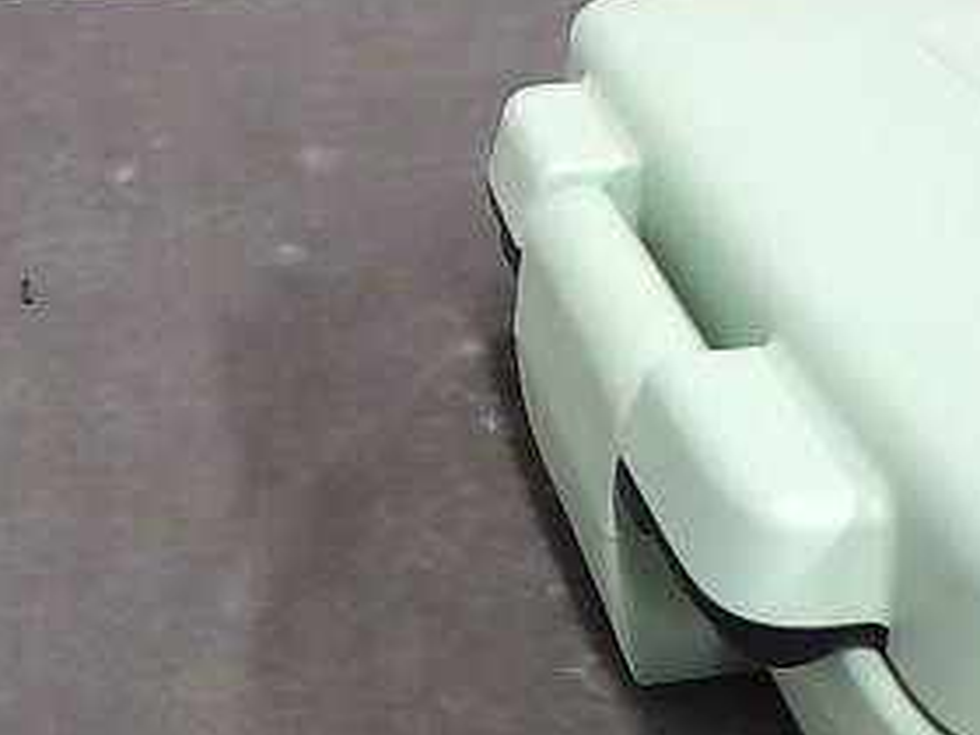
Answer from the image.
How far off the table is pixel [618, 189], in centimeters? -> 7.2 centimetres
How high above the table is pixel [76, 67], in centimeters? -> 0.0 centimetres
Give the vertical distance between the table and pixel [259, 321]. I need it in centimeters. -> 0.0 centimetres
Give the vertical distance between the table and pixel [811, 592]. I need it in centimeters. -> 6.7 centimetres
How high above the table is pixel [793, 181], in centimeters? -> 8.8 centimetres
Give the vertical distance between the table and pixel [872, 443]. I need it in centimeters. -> 8.2 centimetres
